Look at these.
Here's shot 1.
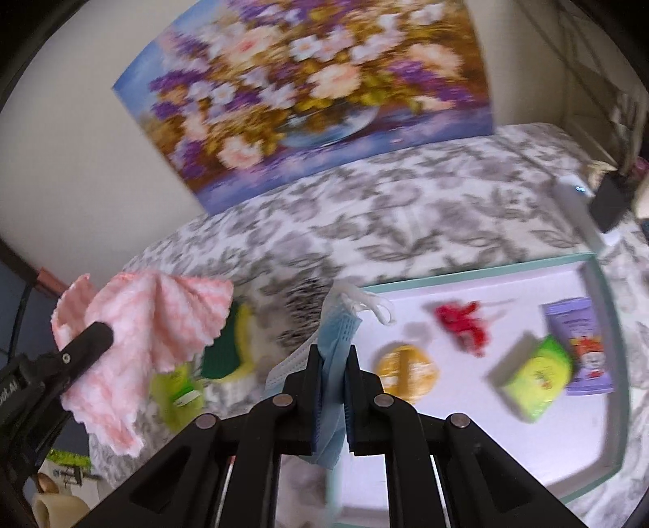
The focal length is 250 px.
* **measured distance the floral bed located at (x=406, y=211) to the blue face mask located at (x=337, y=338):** 9.3 in
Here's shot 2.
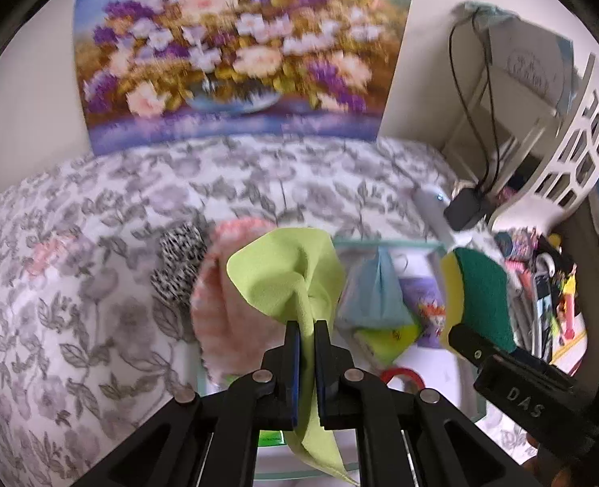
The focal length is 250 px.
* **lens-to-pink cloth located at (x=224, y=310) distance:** 8.0 in
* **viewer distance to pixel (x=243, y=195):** 12.9 in
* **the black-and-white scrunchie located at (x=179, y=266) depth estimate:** 8.8 in
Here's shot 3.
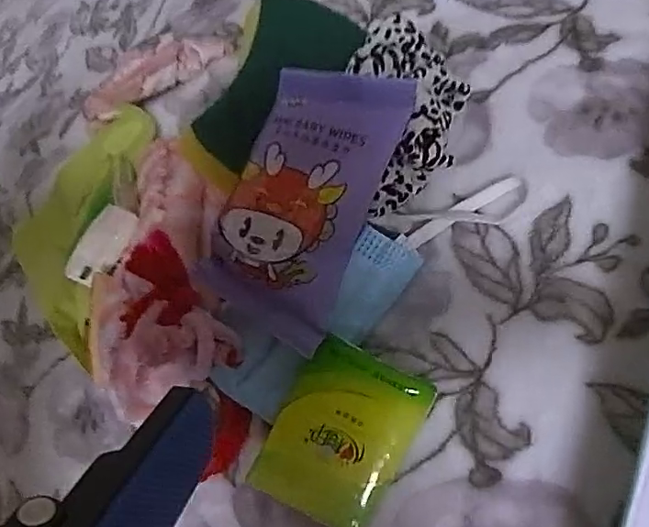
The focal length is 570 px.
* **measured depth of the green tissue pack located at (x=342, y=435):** 7.5 in
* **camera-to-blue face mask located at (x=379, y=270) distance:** 8.5 in
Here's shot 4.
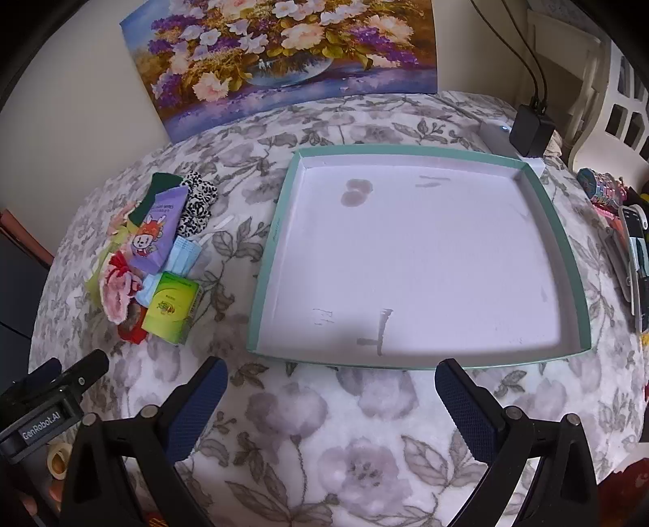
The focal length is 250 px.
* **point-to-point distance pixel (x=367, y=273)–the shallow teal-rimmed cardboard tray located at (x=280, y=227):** 3.6 in
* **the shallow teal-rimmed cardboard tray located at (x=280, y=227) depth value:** 9.0 in
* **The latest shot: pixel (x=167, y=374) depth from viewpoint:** 8.0 in
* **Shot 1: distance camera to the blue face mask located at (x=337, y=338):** 4.4 in
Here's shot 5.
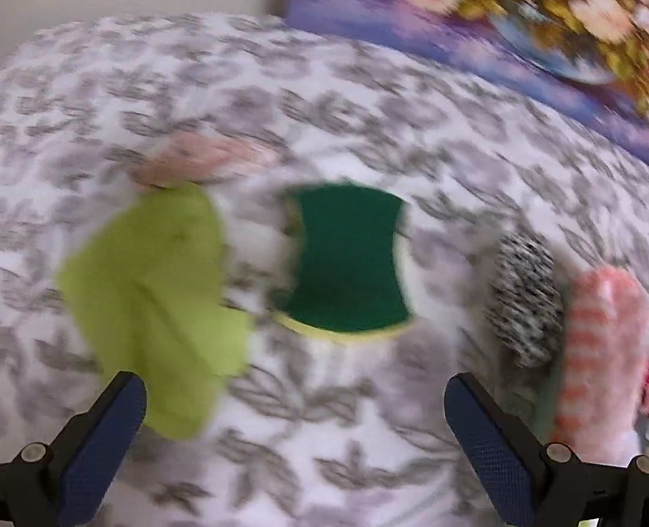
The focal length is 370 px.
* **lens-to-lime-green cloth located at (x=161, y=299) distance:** 8.2 in
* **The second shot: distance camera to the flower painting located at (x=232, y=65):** 12.5 in
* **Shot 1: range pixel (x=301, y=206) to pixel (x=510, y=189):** 12.3 in
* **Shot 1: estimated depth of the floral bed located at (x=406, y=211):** 11.6 in
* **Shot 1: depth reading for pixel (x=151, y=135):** 12.6 in
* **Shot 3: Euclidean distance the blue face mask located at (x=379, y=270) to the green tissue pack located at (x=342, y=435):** 2.5 in
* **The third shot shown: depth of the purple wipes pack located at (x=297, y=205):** 7.7 in
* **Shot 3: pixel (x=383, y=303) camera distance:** 8.7 in
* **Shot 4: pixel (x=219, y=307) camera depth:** 8.9 in
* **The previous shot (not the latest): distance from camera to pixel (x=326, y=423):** 6.6 in
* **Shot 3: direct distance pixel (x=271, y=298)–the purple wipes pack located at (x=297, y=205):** 1.3 in
